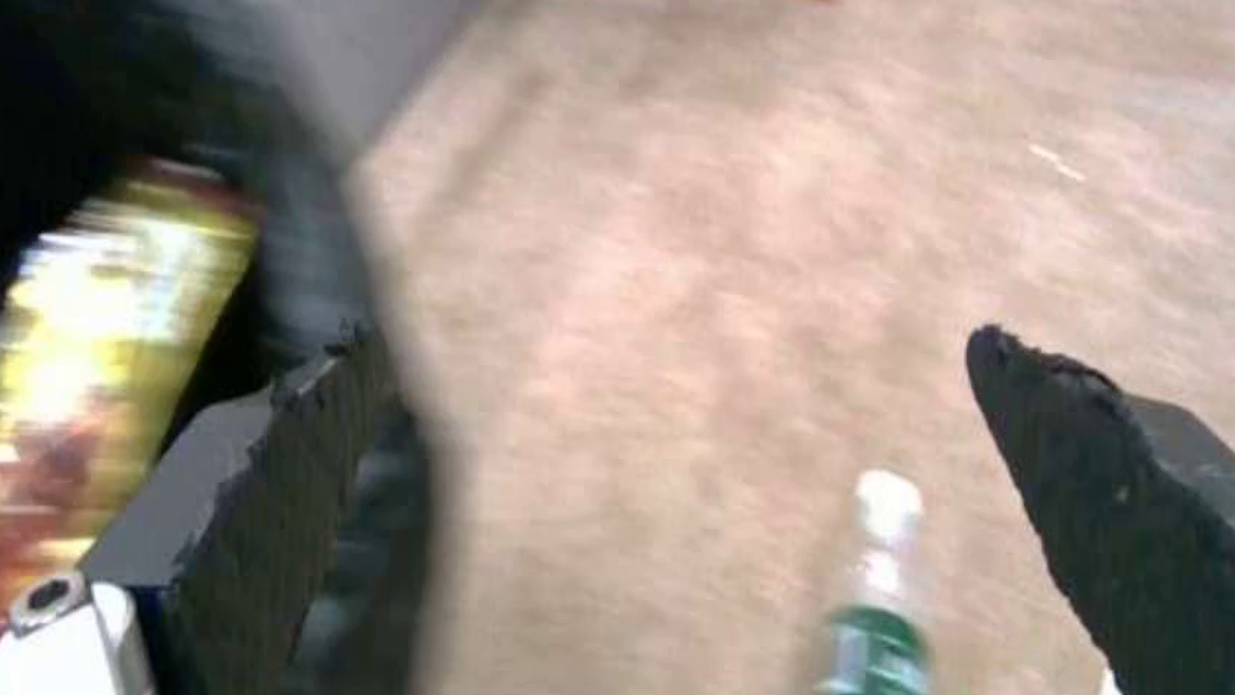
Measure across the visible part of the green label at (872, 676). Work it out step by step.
Actual size ≈ 5.2 cm
Edge pixels: (832, 672), (927, 683)
Apparent size = √((927 - 832)² + (683 - 672)²) = 96 px
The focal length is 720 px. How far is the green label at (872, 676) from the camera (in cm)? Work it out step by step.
Distance = focal length · actual size / apparent size = 720 · 5.2 / 96 = 39.0 cm
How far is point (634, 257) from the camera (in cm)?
67.0
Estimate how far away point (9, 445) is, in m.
0.23
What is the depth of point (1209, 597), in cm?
7.7
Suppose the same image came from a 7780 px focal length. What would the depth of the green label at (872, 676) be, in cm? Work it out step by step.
Distance = focal length · actual size / apparent size = 7780 · 5.2 / 96 = 421.4 cm
